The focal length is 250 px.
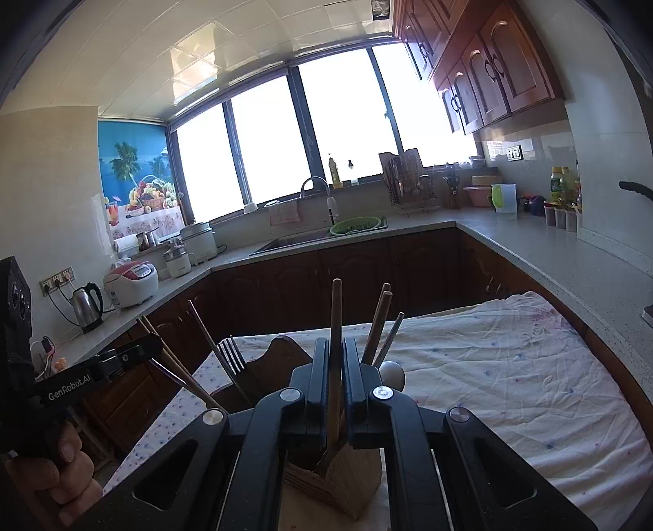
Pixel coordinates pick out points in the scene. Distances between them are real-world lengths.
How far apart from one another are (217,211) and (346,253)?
1498mm

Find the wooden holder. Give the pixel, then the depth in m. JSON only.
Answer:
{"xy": [346, 469], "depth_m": 0.143}

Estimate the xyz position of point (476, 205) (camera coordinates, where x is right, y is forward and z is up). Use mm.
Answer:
(920, 1362, 476)

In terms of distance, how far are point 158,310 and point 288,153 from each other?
151.8 cm

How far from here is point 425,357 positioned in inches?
15.18

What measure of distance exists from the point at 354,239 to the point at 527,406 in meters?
1.09

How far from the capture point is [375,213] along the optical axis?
5.463ft

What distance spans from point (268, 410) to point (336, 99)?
2127 millimetres

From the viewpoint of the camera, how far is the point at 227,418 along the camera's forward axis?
6.7 centimetres

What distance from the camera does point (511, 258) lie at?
22.47 inches

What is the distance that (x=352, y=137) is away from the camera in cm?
170.4

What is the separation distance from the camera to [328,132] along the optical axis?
172.2cm

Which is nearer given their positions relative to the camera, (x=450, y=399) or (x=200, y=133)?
(x=450, y=399)

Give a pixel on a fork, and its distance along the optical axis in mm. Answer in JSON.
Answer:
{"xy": [231, 355], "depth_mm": 234}

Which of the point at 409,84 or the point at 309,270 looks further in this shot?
the point at 409,84

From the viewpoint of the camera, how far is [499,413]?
23.4cm

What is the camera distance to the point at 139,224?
1.54 m

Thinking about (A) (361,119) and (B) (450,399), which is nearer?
(B) (450,399)

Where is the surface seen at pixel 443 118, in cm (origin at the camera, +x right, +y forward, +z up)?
(83.4, 146.6, 121.7)
